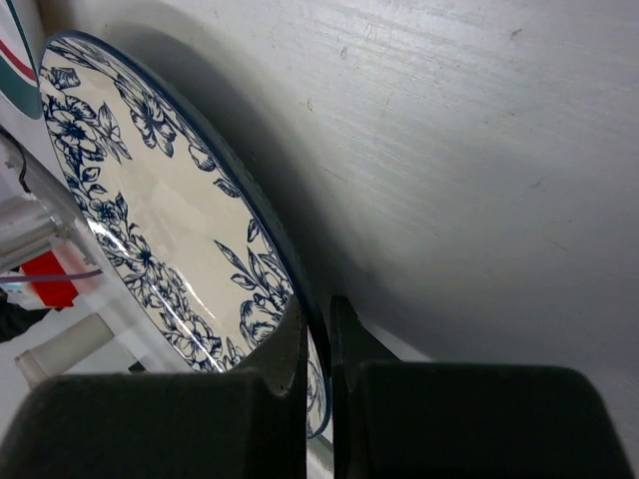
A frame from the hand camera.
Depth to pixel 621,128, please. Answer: About 6.1 centimetres.
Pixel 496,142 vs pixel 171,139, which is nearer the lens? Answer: Pixel 496,142.
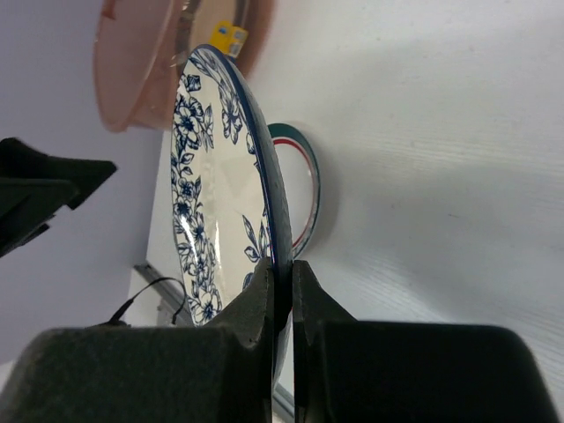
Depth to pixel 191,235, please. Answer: About 28.0 centimetres.
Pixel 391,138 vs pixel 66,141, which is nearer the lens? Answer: Pixel 391,138.
